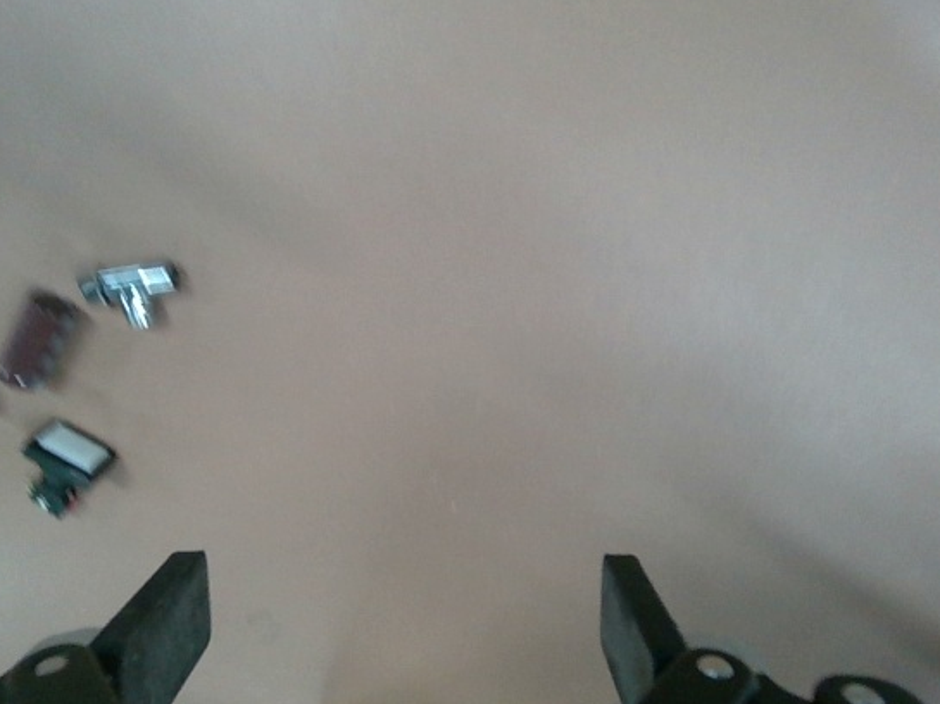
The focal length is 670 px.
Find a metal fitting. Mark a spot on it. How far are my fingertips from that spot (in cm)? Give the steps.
Where the fingertips would meet: pixel (405, 591), depth ≈ 16.4 cm
Metal fitting: pixel (133, 287), depth ≈ 42.4 cm
Forward = object depth - fingertip depth = 42.4 - 16.4 = 26.0 cm
Right of the fingertips ≈ -18.9 cm
Down from the fingertips ≈ -9.5 cm
Total distance = √(forward² + right² + down²) = √(26.0² + (-18.9)² + (-9.5)²) = 33.5 cm
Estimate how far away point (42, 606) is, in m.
0.506
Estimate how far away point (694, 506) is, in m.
0.474
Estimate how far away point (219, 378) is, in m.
0.458
